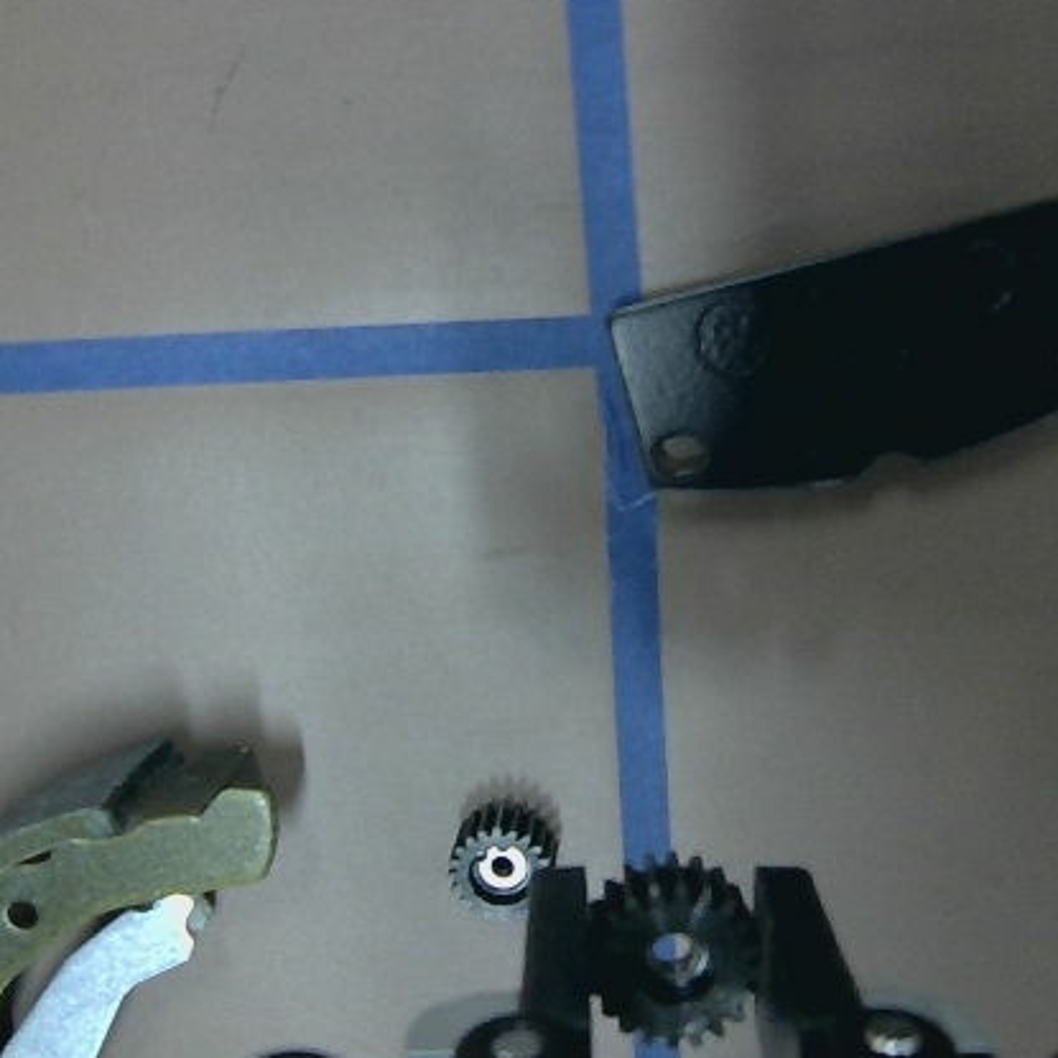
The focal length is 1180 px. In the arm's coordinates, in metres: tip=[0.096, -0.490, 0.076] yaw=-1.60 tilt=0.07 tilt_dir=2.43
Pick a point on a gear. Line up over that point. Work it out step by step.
Gear: at (676, 934)
Spot straight below the gripper: (669, 941)
Error right in the picture ≈ 0.001 m
Error up in the picture ≈ 0.007 m
Picture right, in the arm's axes = (cos(yaw), sin(yaw)) = (cos(-1.60), sin(-1.60)) = (-0.029, -1.000)
Picture up, in the arm's axes = (-sin(yaw), cos(yaw)) = (1.000, -0.029)
Move = error right * picture right + error up * picture up = 0.001 * (-0.029, -1.000) + 0.007 * (1.000, -0.029) = (0.007, -0.001) m
Target = tip + move = (0.096, -0.490) + (0.007, -0.001) = (0.103, -0.491) m
Distance to move = sqrt(0.007^2 + (-0.001)^2) = 0.007 m
Already lined up (within 0.02 m)? 0.007 < 0.02, so yes
